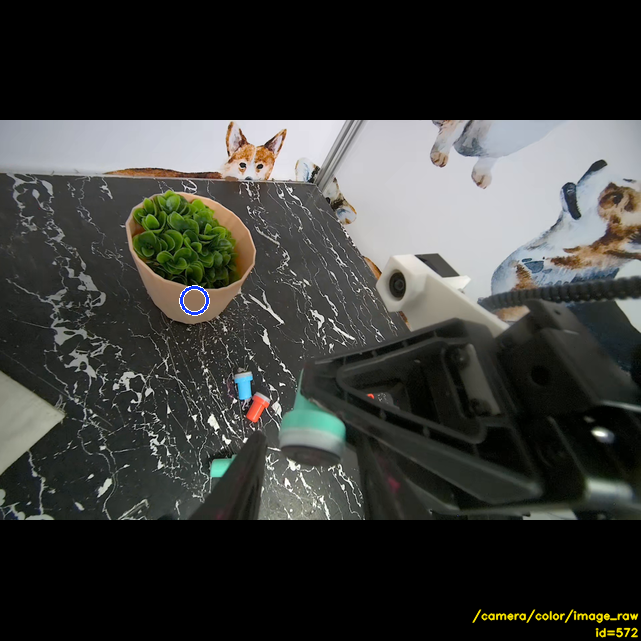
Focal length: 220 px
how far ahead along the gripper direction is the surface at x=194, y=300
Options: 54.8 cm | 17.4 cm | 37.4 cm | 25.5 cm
17.4 cm
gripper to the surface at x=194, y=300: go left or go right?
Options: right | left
left
